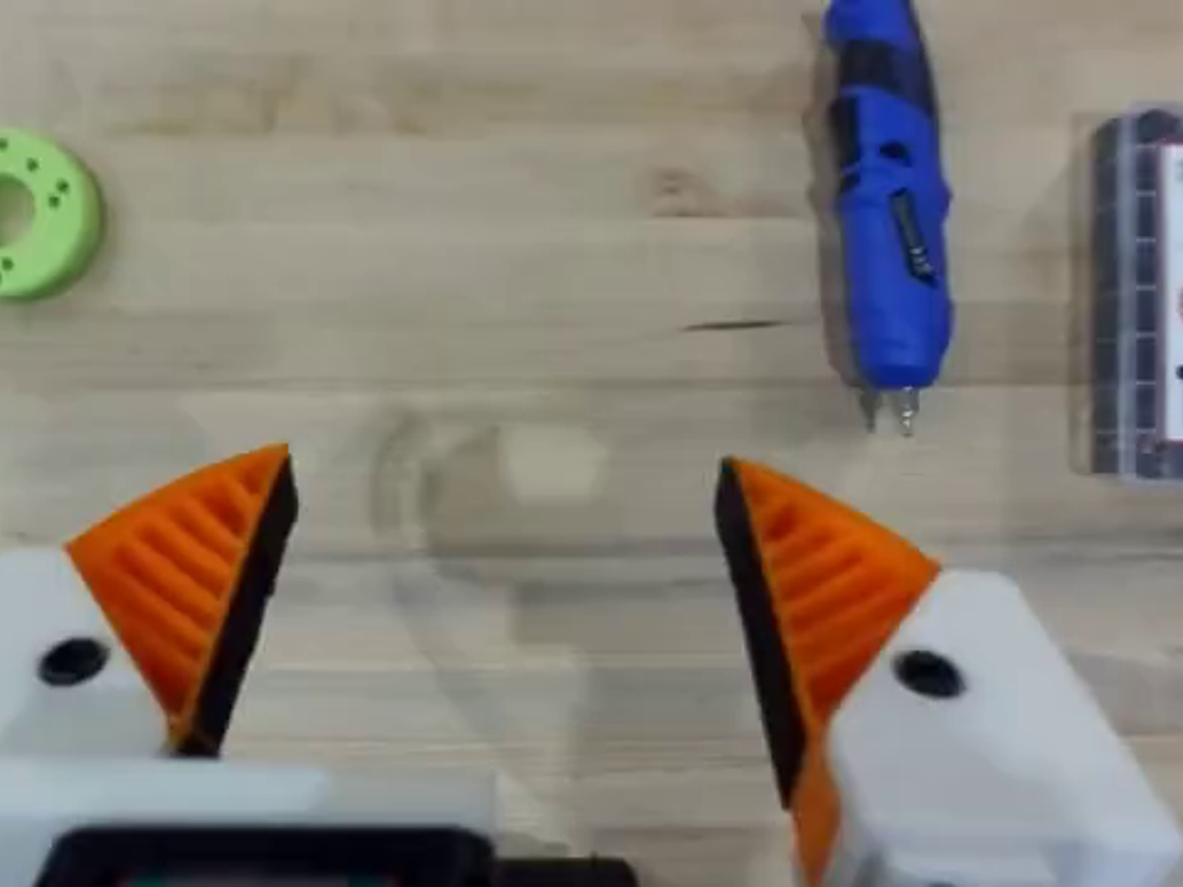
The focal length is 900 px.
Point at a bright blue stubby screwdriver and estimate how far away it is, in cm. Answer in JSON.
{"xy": [895, 195], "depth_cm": 44.0}
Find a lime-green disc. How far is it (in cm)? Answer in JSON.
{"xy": [18, 269], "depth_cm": 45.5}
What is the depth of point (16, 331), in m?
0.474
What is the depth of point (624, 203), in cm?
47.9
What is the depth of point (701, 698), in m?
0.468
